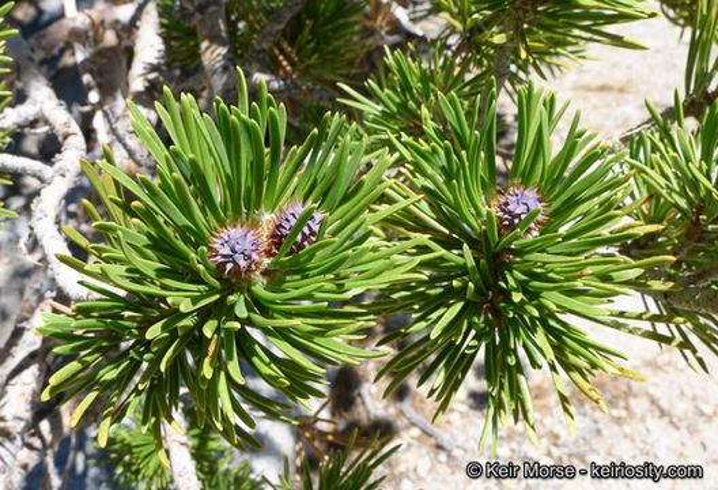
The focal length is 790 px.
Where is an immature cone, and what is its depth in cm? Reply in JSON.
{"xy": [237, 251], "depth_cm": 20.5}
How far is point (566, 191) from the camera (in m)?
0.233
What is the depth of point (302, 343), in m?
0.206
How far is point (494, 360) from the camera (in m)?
0.236
